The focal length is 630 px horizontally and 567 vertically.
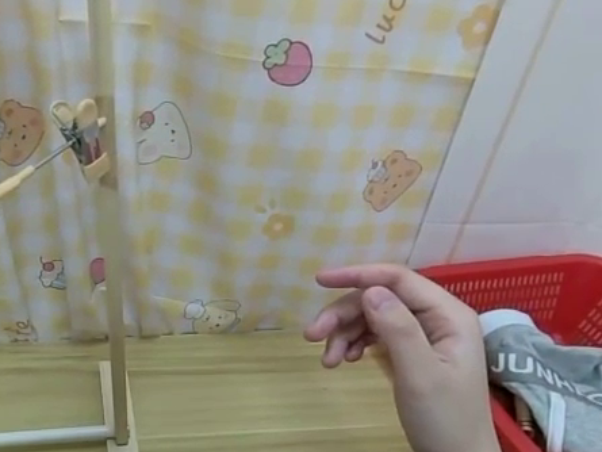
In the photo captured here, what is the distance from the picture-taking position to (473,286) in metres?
0.76

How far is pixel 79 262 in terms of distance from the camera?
1.973 feet

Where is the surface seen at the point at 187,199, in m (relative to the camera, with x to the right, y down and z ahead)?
(-0.113, -0.030, 0.639)

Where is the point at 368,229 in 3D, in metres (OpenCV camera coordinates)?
(0.068, 0.005, 0.704)

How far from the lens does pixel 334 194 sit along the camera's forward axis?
25.72 inches

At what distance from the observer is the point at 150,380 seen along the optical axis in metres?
0.64

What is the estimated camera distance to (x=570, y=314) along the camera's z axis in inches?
31.40

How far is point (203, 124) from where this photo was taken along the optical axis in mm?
587

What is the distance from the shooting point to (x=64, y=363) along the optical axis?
65.2 cm

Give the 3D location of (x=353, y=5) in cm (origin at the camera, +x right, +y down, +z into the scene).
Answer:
(3.8, -19.8, 56.9)

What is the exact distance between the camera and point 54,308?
65.5 centimetres

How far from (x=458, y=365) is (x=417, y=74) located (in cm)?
37.8

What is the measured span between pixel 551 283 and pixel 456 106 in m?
0.26

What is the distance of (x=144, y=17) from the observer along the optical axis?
55.3 centimetres
